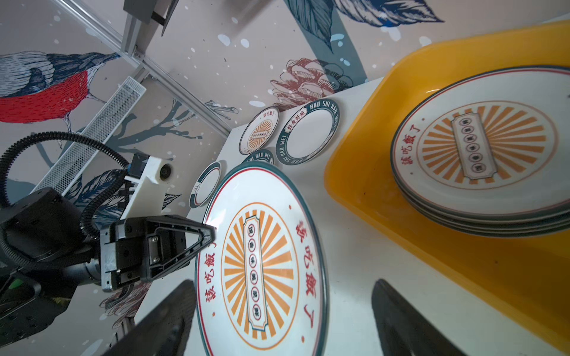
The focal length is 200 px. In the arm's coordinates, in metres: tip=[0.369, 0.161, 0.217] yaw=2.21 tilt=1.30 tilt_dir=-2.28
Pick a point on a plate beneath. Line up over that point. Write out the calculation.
Plate beneath: pixel (262, 288)
Spot straight below the gripper: (317, 302)
Offset right in the picture: about -0.058 m
Offset up in the picture: about 0.021 m
Picture right, in the arm's axes = (cos(yaw), sin(yaw)) = (cos(2.21), sin(2.21)) = (-0.597, 0.803)
Picture up, in the arm's axes = (-sin(yaw), cos(yaw)) = (-0.803, -0.597)
Move = offset right * picture right + offset up * picture up = -0.058 * (-0.597, 0.803) + 0.021 * (-0.803, -0.597) = (0.018, -0.059) m
Target = tip + move = (0.369, 0.161) + (0.018, -0.059) = (0.387, 0.102) m
Distance to move = sqrt(0.018^2 + (-0.059)^2) = 0.062 m
Lined up before the move (within 0.02 m)? 0.062 >= 0.02, so no
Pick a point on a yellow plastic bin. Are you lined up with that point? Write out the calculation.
Yellow plastic bin: pixel (515, 272)
Spot straight below the gripper: (317, 302)
Offset right in the picture: about 0.112 m
Offset up in the picture: about 0.033 m
Picture right, in the arm's axes = (cos(yaw), sin(yaw)) = (cos(2.21), sin(2.21)) = (-0.597, 0.803)
Picture up, in the arm's axes = (-sin(yaw), cos(yaw)) = (-0.803, -0.597)
Move = offset right * picture right + offset up * picture up = 0.112 * (-0.597, 0.803) + 0.033 * (-0.803, -0.597) = (-0.093, 0.070) m
Target = tip + move = (0.369, 0.161) + (-0.093, 0.070) = (0.276, 0.231) m
Distance to move = sqrt((-0.093)^2 + 0.070^2) = 0.116 m
Lined up (within 0.02 m)? 0.116 >= 0.02, so no
